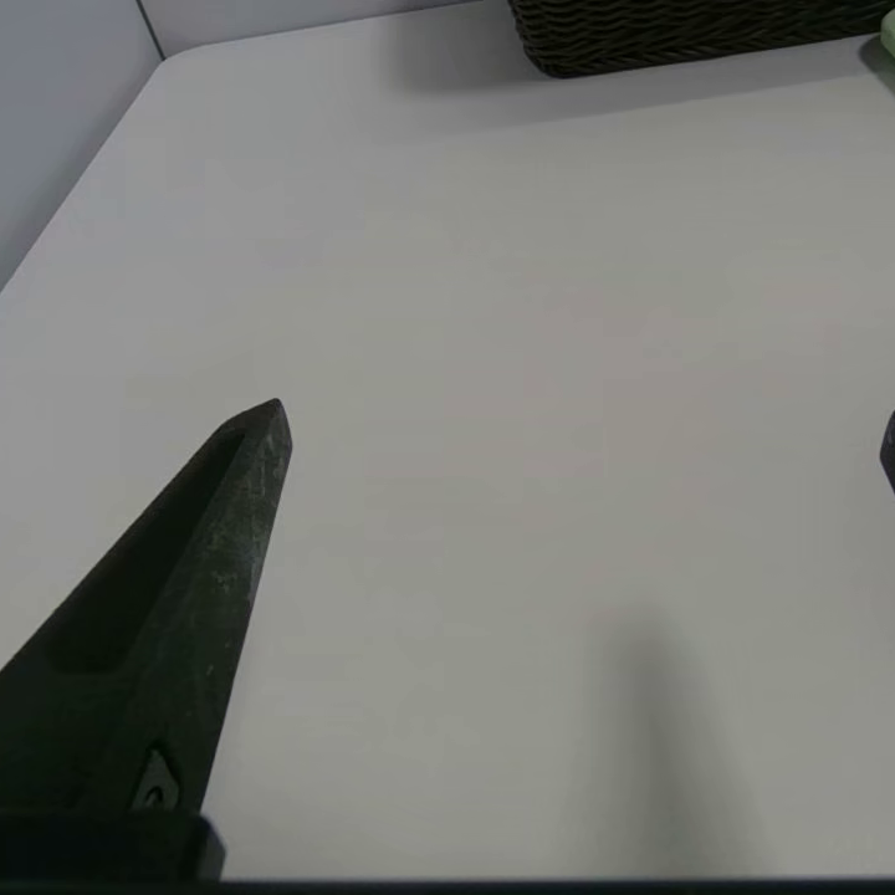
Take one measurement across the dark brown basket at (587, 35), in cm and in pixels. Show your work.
Physical size ≈ 17.0 cm
Opposite edges: (521, 38), (840, 38)
Apparent size = 840 - 521 = 319 px
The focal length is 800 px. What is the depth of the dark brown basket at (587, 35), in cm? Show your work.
Distance = focal length * physical size / apparent size = 800 * 17.0 / 319 = 42.6 cm
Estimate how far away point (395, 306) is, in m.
0.304
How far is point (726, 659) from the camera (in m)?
0.186
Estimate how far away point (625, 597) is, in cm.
20.1
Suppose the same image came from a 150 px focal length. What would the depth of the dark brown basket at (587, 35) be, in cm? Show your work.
Distance = focal length * physical size / apparent size = 150 * 17.0 / 319 = 8.0 cm
